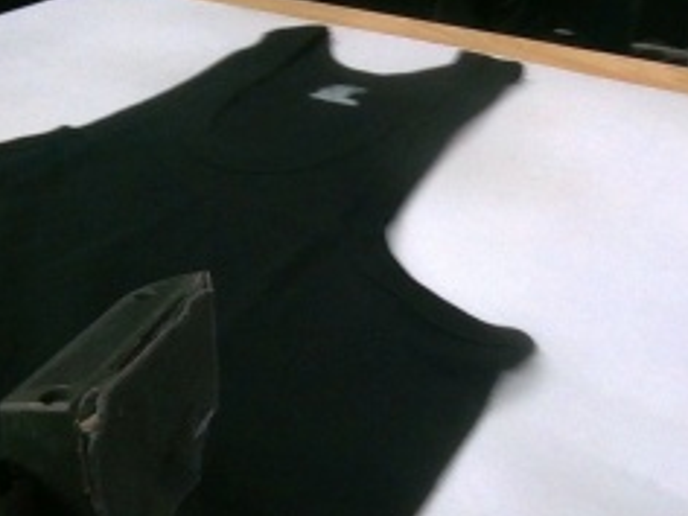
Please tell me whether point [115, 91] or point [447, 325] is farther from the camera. Point [115, 91] is more distant.
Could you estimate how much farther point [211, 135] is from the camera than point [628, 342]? Around 0.158 m deeper.
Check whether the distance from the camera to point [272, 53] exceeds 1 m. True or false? False
